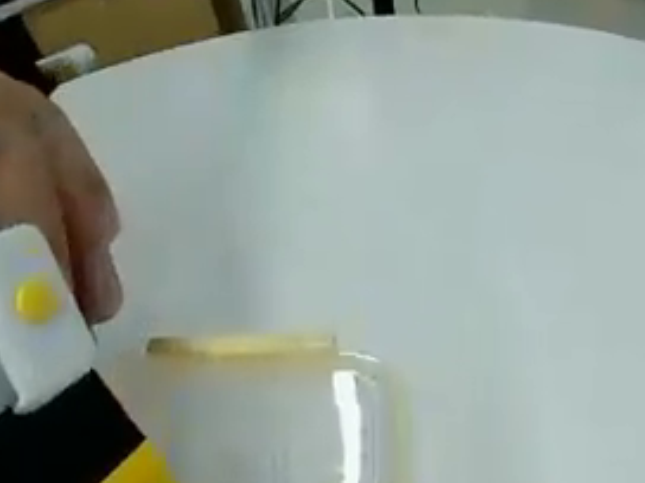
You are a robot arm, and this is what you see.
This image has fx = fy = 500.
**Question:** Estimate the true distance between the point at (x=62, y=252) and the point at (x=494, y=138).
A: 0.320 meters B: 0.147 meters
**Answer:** A

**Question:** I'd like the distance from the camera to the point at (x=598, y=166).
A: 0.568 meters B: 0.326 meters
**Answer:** B

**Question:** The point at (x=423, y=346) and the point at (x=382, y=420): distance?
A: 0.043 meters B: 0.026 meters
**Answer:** A

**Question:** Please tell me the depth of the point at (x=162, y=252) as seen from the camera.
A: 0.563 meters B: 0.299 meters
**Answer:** B

